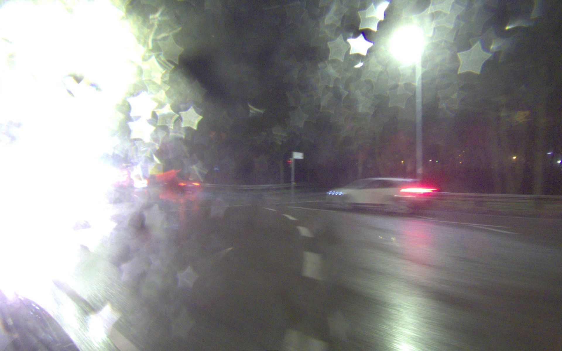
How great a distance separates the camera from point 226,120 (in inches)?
2989

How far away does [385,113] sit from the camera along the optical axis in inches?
1001

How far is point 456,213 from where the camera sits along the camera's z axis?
12.2 metres

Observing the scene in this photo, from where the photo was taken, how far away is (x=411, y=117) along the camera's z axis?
30.9 meters

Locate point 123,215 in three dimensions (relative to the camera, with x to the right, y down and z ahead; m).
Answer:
(-6.18, 1.61, 11.75)

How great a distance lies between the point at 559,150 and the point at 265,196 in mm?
39703

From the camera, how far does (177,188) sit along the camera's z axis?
2457 centimetres

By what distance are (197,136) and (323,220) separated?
114 feet

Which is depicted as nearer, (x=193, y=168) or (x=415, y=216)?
(x=415, y=216)

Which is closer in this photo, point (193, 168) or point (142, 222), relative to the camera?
point (142, 222)

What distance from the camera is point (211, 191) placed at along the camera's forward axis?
102 feet

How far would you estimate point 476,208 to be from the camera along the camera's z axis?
12.3m

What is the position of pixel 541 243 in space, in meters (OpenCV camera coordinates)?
(5.70, 1.44, 6.28)

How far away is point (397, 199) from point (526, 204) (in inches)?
271

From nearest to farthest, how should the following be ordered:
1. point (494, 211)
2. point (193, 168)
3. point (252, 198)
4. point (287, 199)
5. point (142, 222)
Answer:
point (142, 222), point (494, 211), point (287, 199), point (252, 198), point (193, 168)

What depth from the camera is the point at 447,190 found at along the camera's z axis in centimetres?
1068

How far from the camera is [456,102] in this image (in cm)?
1554

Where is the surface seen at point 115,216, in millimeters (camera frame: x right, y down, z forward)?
(-6048, 1535, 10980)

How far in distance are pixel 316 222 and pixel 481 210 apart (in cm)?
745

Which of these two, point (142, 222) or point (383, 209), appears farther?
point (383, 209)

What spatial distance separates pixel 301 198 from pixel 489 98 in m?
12.7

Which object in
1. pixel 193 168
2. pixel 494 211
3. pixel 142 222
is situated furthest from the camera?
pixel 193 168

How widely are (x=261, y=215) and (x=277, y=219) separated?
3.80 ft
